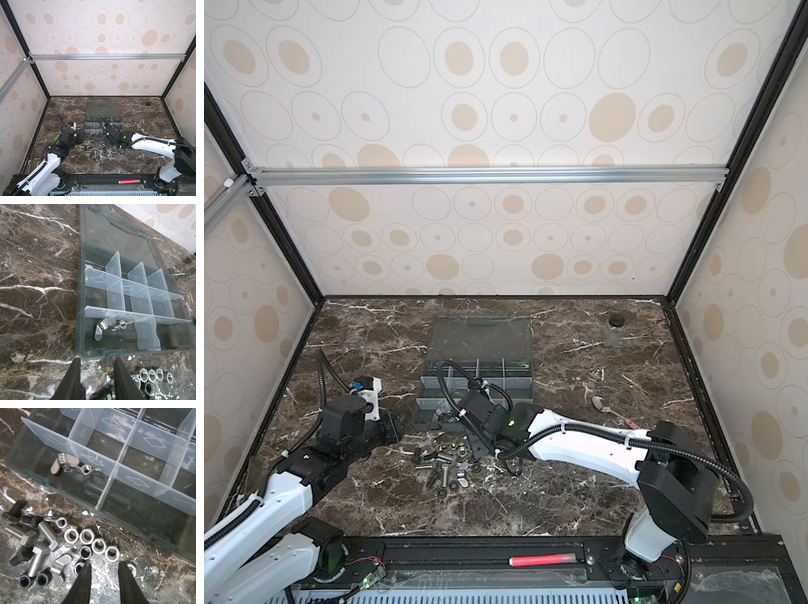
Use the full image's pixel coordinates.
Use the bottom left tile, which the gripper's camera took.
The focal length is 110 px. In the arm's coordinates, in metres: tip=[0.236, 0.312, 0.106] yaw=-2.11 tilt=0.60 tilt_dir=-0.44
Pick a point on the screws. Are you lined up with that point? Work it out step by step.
Screws: pixel (47, 534)
Where the gripper would land if lowered vertically: (107, 546)
Offset right in the image ≈ -0.096 m
Offset up in the image ≈ 0.017 m
Image right, in the arm's axes = (cos(yaw), sin(yaw)) = (cos(-2.11), sin(-2.11)) = (-0.513, -0.858)
Image up, in the arm's axes = (-sin(yaw), cos(yaw)) = (0.858, -0.513)
Move = offset right · image right + offset up · image up = -0.096 · (-0.513, -0.858) + 0.017 · (0.858, -0.513) = (0.064, 0.074) m
Goal = tip + move = (0.236, 0.312) + (0.064, 0.074) = (0.300, 0.386) m
Distance to move = √(0.064² + 0.074²) = 0.098 m
Lined up (within 0.02 m)? 0.098 ≥ 0.02, so no
